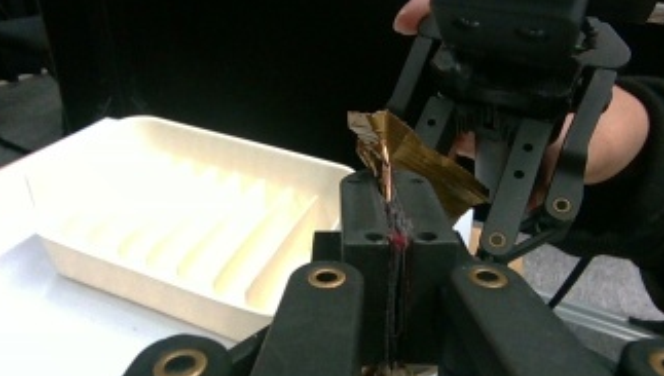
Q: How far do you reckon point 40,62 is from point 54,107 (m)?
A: 0.469 m
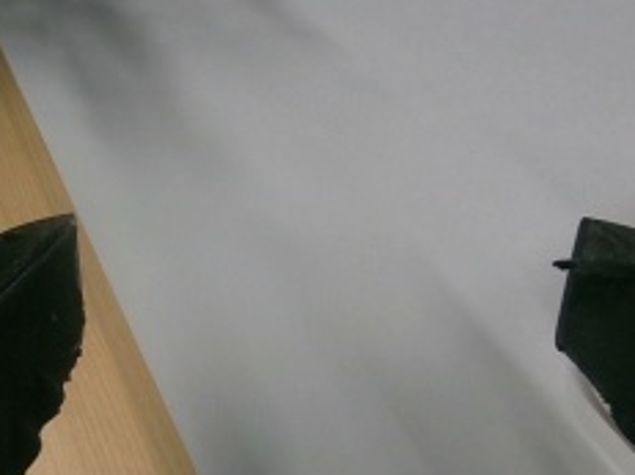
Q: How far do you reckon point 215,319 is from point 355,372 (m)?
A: 0.052 m
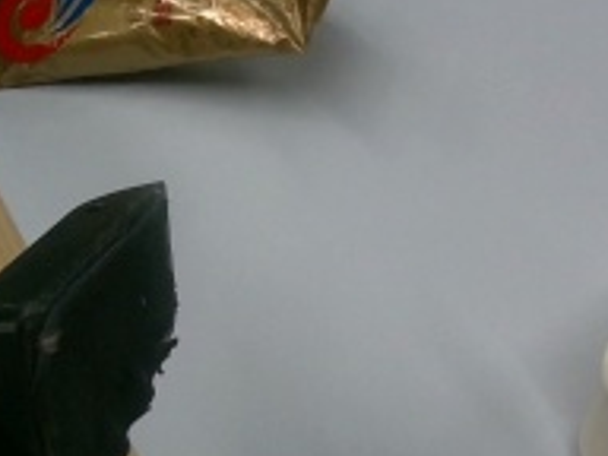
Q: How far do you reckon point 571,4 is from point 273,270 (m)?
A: 0.310 m
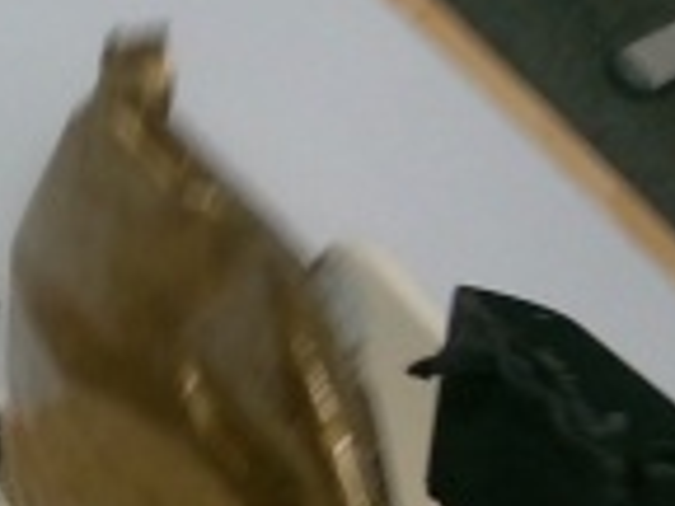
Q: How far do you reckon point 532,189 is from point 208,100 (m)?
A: 0.122 m
